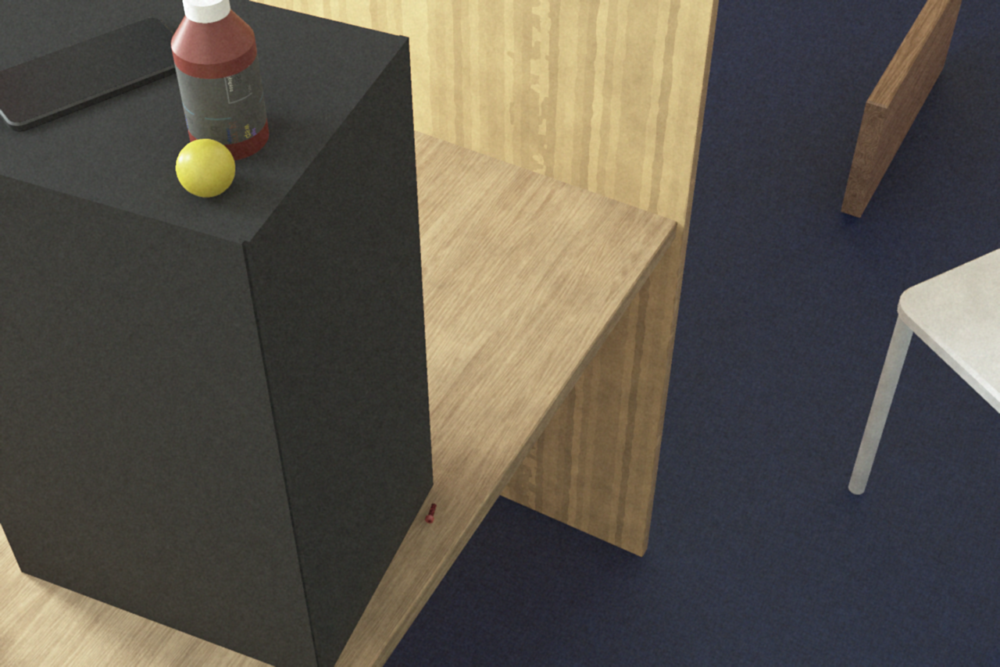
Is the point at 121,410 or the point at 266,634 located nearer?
the point at 121,410

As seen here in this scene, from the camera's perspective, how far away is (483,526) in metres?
2.40

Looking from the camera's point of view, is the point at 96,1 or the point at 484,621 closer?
the point at 96,1

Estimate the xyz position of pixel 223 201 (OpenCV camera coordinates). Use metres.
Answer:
(-0.192, -0.091, 0.973)

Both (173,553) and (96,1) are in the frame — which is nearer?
(96,1)

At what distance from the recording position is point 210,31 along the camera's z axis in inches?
36.97

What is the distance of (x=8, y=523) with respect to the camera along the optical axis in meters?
1.38

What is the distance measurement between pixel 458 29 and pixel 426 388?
1.934 ft

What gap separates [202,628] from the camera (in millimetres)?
1374

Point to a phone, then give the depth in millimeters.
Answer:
(85, 73), 1063 millimeters

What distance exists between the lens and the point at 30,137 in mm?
1023

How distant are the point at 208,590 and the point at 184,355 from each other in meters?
0.34

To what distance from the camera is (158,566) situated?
4.328 feet

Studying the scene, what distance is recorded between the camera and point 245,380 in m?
1.05

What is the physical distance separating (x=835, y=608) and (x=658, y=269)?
74.3cm

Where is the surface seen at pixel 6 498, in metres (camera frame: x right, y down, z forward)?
(-0.472, 0.158, 1.343)

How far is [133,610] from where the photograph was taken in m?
1.41

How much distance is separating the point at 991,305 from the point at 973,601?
51.3 centimetres

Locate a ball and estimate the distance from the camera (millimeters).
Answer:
[205, 168], 948 millimeters
